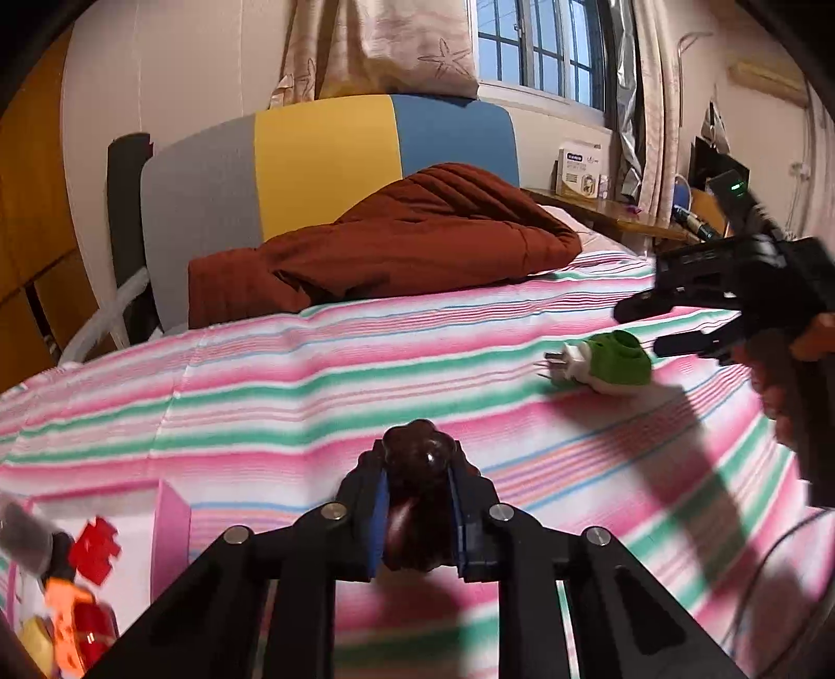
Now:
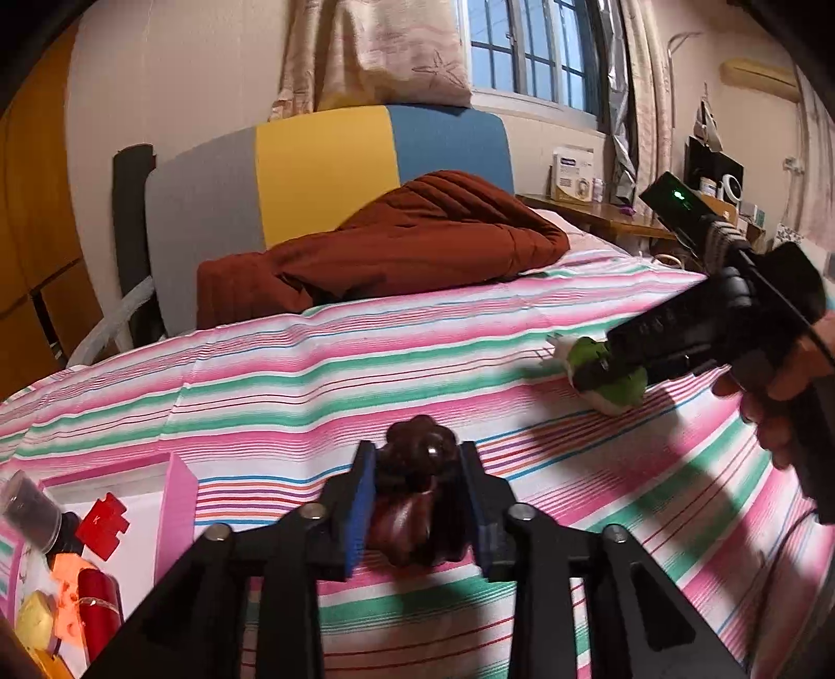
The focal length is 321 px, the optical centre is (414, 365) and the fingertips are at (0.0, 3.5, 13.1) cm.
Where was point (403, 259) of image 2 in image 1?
[408, 257]
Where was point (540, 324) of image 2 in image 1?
[552, 331]
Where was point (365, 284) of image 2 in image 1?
[367, 284]
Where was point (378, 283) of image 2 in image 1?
[381, 283]
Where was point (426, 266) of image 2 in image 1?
[432, 265]
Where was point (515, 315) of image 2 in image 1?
[526, 322]
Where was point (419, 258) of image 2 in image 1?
[425, 257]
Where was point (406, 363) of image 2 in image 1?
[410, 375]
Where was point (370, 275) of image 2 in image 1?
[373, 274]
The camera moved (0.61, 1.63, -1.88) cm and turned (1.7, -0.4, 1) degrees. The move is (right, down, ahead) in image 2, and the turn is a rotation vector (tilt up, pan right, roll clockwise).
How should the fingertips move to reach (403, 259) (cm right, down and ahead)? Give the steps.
Same point in image 1: (408, 257)
Lens distortion: small
Corrected for the turn = (408, 257) rotated by (-1.7, 0.4, -1) degrees = (409, 268)
Shift in y = 268 - 259 = 9 px, too small to triangulate
Depth by eye ≈ 34.8 cm
Right of the camera ≈ -1.3 cm
Down from the camera ≈ -11.9 cm
Offset = (right, down, depth) - fingertips = (-1.3, -11.9, 34.8) - (0.0, 3.5, 13.1) = (-1.3, -15.4, 21.7) cm
Between the fingers? no
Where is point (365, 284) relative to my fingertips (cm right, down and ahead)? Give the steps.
Same point in image 1: (367, 284)
Lens distortion: small
Corrected for the turn = (367, 284) rotated by (-1.7, 0.4, -1) degrees = (368, 295)
Shift in y = 295 - 284 = 11 px
Pixels from centre = 295 - 365 = -70 px
Depth = (focal length × move down - pixels from centre × move ahead) / shift = (321 × 1.63 - (-70) × (-1.88)) / 11 = (523.23 - 131.6) / 11 = 391.63 / 11 = 35.6 cm
Right of the camera ≈ -5.6 cm
Down from the camera ≈ -9.2 cm
Offset = (right, down, depth) - fingertips = (-5.6, -9.2, 35.6) - (0.0, 3.5, 13.1) = (-5.6, -12.7, 22.5) cm
Between the fingers? no
